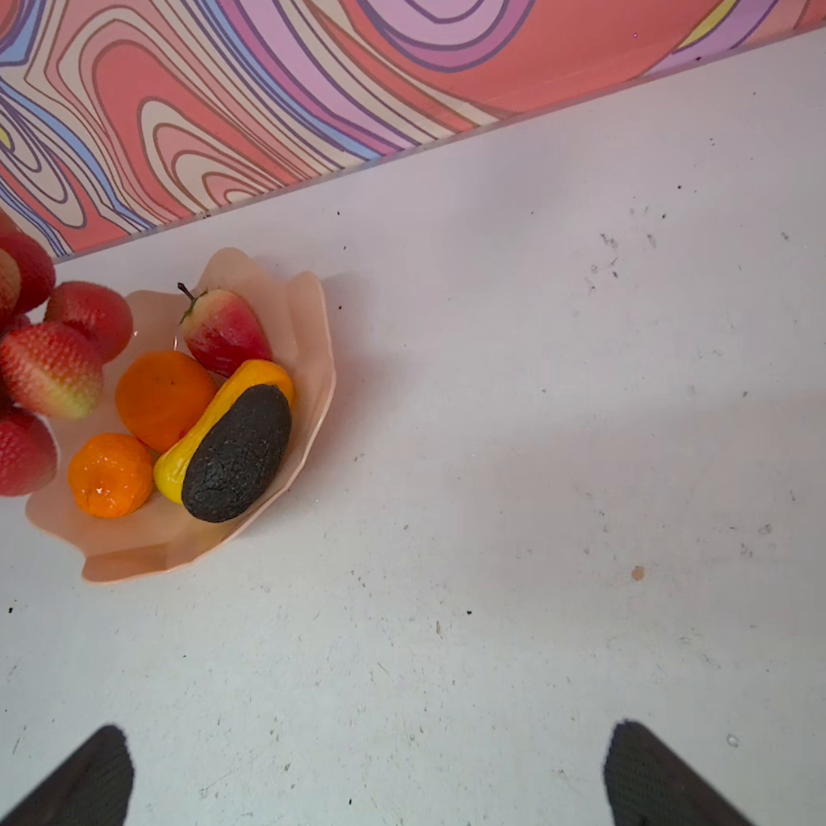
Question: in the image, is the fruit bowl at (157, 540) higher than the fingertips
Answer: Yes.

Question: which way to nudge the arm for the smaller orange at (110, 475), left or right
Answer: Pretty sure it's left.

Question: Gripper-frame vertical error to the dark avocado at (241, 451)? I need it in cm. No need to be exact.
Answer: The gripper's vertical error to the dark avocado at (241, 451), expressed in its own frame, is 6 cm down.

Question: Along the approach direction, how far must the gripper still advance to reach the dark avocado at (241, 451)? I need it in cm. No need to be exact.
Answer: That'd be 24 cm.

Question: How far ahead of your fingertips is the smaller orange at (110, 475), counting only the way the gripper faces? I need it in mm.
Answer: 264 mm more.

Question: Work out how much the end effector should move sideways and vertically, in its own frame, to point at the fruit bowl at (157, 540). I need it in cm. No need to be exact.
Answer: In the gripper frame, pointing the fingers straight at the fruit bowl at (157, 540) calls for a shift of 14 cm to the left and 14 cm down.

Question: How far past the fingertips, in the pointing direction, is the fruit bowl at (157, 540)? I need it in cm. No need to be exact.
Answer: That'd be 25 cm.

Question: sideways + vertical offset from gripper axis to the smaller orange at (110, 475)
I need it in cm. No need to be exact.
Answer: Go 17 cm to the left and 9 cm down.

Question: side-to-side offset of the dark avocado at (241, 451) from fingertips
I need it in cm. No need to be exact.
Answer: Probably 7 cm to the left.

